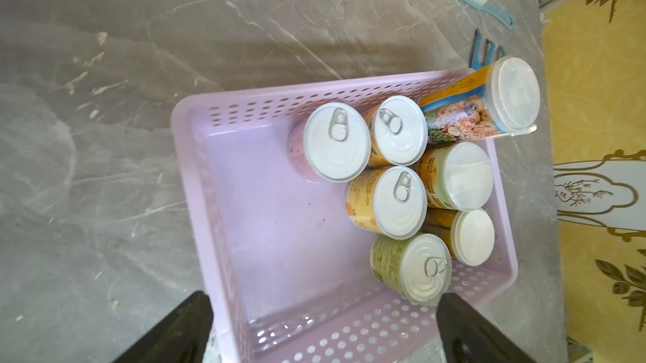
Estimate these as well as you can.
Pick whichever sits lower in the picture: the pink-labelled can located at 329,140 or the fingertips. The fingertips are lower in the picture.
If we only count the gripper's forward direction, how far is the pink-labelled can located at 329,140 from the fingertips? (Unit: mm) About 163 mm along the axis.
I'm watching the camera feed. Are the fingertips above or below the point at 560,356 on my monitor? In the photo, the fingertips are above the point at 560,356.
